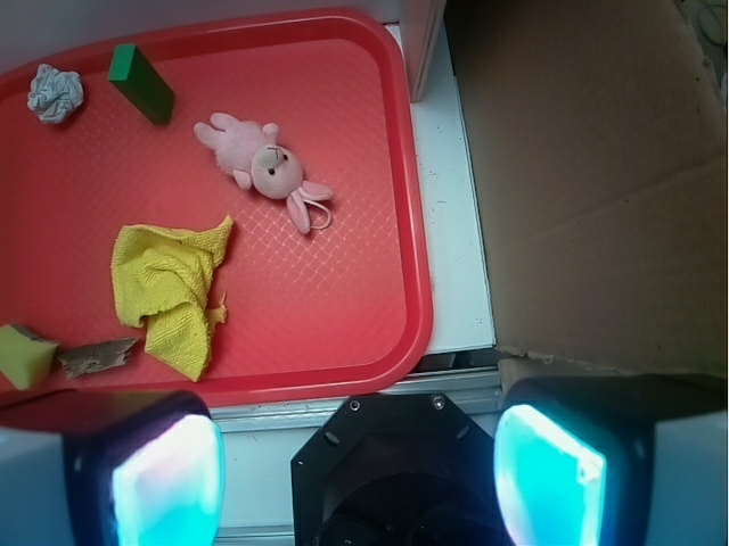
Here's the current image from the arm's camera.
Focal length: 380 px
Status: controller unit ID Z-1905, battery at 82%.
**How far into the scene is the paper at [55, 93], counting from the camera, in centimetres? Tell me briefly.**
Roughly 29.6 cm.

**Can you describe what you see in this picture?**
I see a red tray holding a pink plush rabbit, a yellow cloth and a few other small items, with brown cardboard on the right and my gripper at the bottom.

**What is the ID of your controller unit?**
My controller unit ID is Z-1905.

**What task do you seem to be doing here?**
Picking up assorted objects, probably.

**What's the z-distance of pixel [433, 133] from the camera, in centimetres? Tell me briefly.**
Depth: 30.8 cm.

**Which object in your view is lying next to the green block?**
A crumpled ball of pale paper is next to the green block.

